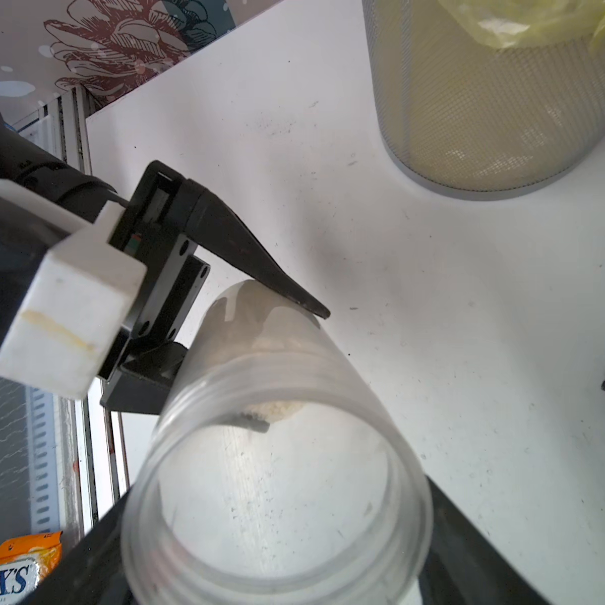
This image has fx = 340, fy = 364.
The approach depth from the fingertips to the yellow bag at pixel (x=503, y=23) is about 14 centimetres.
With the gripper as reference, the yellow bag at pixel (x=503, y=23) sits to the right.
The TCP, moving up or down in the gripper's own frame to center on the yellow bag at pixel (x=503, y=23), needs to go 12 centimetres up.
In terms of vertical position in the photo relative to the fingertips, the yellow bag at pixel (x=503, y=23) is further up.
